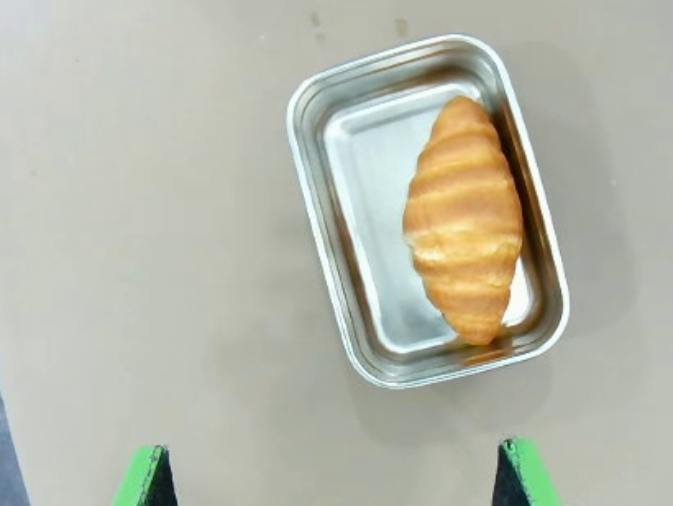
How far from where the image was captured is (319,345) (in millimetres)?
391

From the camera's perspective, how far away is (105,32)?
420 millimetres

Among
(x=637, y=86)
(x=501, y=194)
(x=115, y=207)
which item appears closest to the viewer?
(x=501, y=194)

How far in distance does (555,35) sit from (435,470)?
0.985 ft

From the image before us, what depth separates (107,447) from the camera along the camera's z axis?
0.425 m

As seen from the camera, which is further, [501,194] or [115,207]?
[115,207]

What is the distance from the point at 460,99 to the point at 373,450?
235 millimetres

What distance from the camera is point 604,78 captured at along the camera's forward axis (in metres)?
0.353

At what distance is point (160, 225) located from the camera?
41.2 cm

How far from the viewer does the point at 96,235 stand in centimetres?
42.3

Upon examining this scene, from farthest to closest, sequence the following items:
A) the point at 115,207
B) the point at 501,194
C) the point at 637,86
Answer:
the point at 115,207, the point at 637,86, the point at 501,194

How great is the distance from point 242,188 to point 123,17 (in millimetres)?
172

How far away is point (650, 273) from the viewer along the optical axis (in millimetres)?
349

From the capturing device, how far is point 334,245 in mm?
349

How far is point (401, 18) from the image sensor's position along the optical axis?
377mm

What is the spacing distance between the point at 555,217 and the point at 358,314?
0.140m

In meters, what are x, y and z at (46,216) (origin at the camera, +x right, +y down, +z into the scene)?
(-0.228, -0.032, 0.432)

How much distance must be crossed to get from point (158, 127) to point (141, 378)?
185 mm

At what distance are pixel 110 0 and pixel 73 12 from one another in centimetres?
3.7

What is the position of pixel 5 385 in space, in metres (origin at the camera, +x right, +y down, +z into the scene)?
(-0.282, 0.109, 0.444)

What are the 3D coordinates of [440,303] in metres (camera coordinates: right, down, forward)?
(0.062, 0.029, 0.349)

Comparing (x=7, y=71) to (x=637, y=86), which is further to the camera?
(x=7, y=71)

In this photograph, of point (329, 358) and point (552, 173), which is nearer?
point (552, 173)
